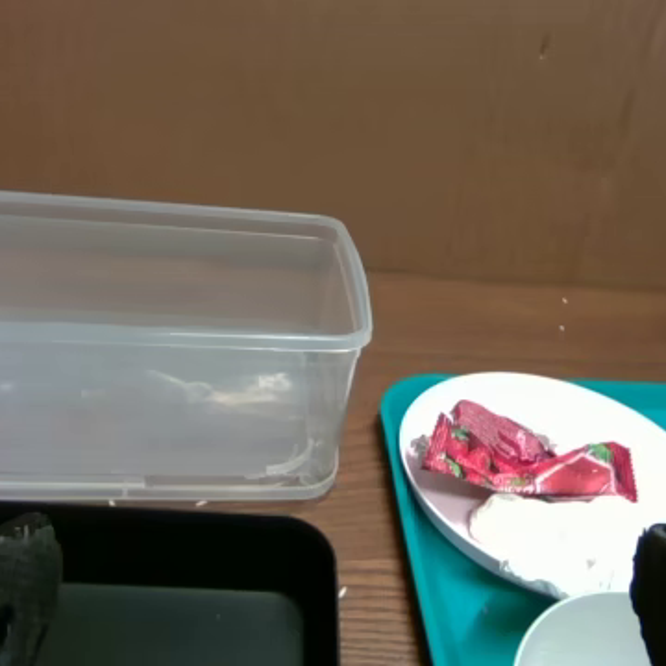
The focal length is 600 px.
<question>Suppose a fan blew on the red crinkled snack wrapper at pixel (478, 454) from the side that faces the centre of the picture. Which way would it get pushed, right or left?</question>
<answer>right</answer>
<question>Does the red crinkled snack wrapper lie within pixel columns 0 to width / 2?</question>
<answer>no</answer>
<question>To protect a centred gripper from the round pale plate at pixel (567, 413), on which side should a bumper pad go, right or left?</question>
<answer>right</answer>
